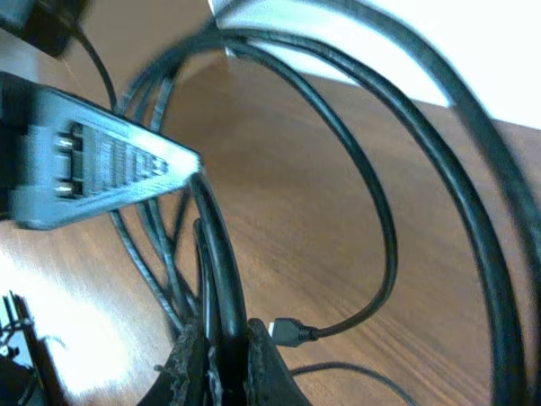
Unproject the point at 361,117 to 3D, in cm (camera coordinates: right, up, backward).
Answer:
(16.5, 15.7, -69.6)

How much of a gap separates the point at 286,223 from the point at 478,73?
0.375m

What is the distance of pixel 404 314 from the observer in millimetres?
425

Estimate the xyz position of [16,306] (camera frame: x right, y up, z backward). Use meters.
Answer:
(-0.408, -0.166, -0.546)

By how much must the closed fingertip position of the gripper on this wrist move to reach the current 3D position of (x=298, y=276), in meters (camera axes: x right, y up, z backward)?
(0.045, -0.062, -0.394)

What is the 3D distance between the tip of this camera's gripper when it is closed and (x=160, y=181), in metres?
0.104

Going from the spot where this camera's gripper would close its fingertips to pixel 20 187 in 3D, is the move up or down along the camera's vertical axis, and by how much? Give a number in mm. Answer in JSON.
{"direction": "up", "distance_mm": 42}

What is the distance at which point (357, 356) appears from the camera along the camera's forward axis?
0.403 metres

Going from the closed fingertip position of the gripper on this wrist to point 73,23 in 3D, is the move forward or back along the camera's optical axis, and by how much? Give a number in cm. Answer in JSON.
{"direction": "forward", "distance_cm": 8.9}

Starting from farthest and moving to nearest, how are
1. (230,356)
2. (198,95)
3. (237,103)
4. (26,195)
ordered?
(198,95), (237,103), (26,195), (230,356)

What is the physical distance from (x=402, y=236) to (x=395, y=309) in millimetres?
107

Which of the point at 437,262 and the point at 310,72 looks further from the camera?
the point at 310,72

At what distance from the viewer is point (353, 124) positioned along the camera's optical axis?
0.688 metres

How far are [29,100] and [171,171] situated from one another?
70mm

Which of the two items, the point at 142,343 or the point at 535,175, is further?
the point at 535,175

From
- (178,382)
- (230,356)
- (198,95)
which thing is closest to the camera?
(178,382)

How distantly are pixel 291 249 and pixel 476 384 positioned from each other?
25.0 cm

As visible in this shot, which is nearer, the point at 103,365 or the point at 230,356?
the point at 230,356

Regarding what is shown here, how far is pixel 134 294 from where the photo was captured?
20.71 inches

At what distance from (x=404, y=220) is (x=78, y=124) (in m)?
0.448

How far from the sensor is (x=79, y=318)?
517mm

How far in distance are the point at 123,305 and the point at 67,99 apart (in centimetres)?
42.9

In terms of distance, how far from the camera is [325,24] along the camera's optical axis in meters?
0.740

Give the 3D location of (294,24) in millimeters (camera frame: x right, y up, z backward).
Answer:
(51, 388, -800)

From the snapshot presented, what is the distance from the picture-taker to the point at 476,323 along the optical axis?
402mm

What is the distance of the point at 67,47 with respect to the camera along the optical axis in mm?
186

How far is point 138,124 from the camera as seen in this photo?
0.172 metres
